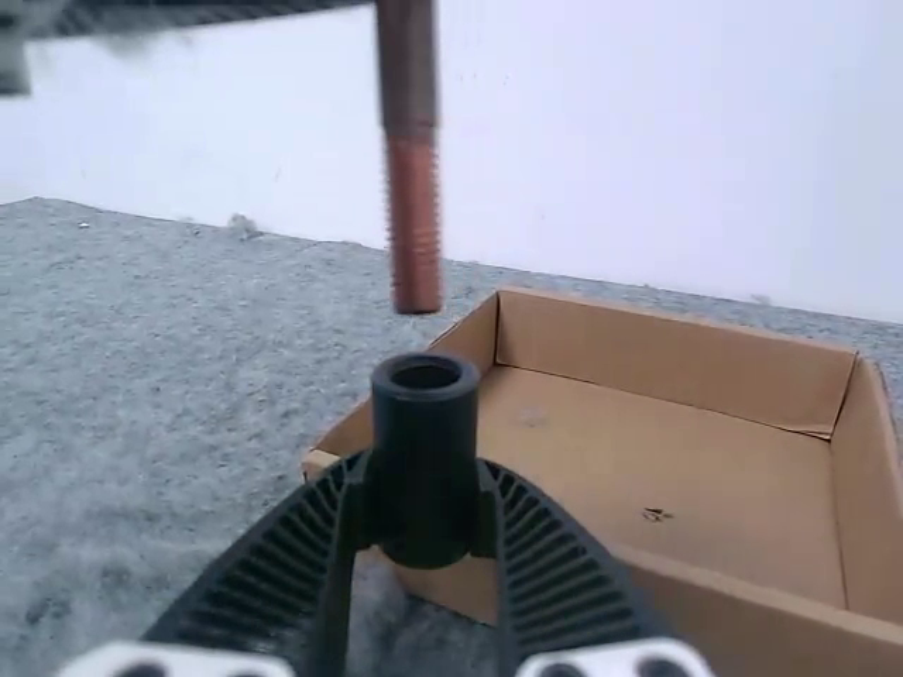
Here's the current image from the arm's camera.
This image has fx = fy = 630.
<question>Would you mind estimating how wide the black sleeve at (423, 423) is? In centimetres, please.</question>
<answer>2.0 cm</answer>
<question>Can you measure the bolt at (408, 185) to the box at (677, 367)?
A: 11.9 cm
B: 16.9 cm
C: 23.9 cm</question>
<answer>C</answer>
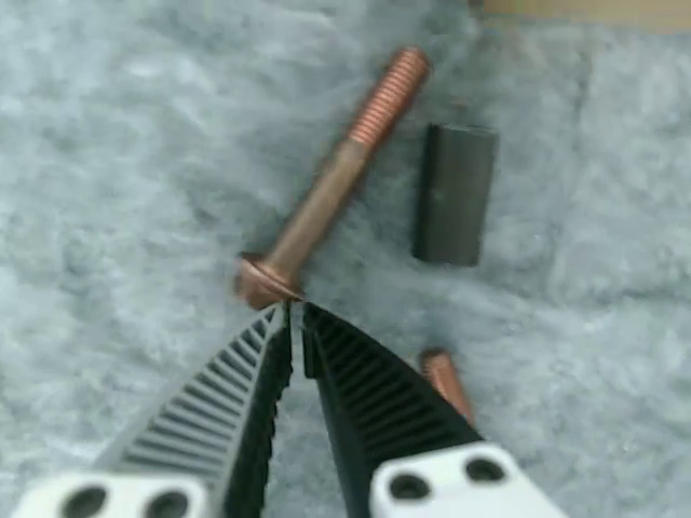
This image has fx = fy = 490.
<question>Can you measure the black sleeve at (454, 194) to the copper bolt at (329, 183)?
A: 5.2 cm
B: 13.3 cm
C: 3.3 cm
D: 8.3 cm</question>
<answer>C</answer>
